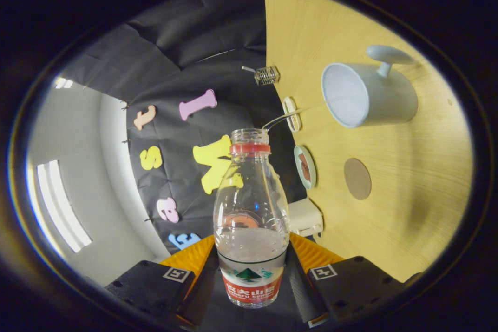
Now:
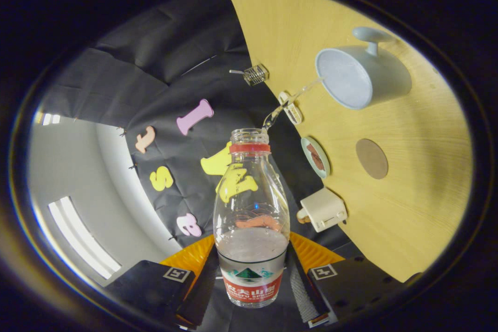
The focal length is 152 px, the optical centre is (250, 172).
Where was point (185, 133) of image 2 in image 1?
[184, 118]
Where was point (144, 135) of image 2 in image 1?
[144, 112]
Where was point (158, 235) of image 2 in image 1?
[135, 215]
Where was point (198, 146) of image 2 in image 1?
[194, 133]
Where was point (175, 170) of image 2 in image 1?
[166, 153]
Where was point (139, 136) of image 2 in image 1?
[140, 113]
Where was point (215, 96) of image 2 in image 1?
[222, 88]
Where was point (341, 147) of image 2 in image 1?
[330, 161]
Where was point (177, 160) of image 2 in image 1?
[170, 143]
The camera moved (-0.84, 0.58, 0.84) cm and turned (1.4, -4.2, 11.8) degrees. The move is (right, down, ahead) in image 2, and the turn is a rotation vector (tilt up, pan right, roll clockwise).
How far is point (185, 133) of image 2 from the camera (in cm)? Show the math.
Same point in image 1: (184, 118)
Lens distortion: too large to triangulate
Depth by eye ≈ 96.4 cm
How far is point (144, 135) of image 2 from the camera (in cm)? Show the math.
Same point in image 1: (144, 112)
Lens distortion: too large to triangulate
Depth by eye ≈ 106.9 cm
